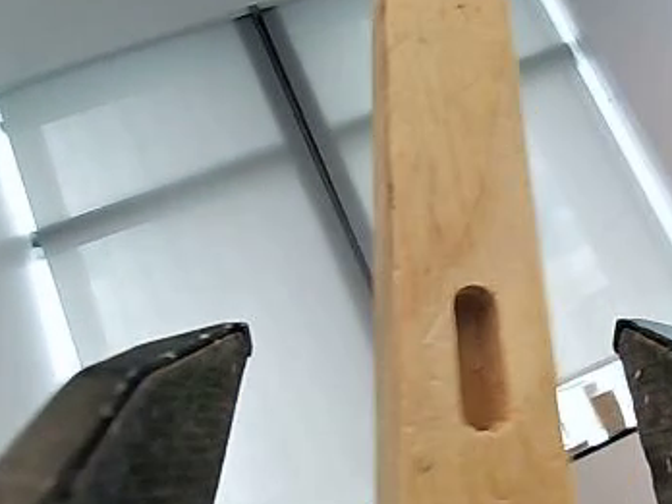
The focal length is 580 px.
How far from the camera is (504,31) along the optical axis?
4.76 inches

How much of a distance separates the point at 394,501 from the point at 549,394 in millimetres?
28

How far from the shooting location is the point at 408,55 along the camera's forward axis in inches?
4.54

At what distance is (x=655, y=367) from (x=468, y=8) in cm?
8.1

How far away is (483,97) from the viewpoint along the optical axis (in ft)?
0.367

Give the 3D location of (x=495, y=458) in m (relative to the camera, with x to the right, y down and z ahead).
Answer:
(0.023, 0.030, 0.079)

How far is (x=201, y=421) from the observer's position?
8.7 centimetres

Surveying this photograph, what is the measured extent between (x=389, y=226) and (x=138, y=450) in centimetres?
5.0

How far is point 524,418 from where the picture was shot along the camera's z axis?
8.2 centimetres

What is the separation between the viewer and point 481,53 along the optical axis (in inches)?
4.63

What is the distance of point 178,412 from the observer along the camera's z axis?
8.0 centimetres

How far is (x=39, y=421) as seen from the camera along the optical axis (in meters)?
0.068

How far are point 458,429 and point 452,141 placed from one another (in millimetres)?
52

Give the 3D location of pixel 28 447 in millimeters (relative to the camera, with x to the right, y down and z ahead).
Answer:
(-32, 21, 65)

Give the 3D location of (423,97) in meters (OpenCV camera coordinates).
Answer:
(0.016, -0.028, 0.110)

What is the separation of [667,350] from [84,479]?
0.248 ft

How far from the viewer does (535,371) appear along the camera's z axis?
85 millimetres
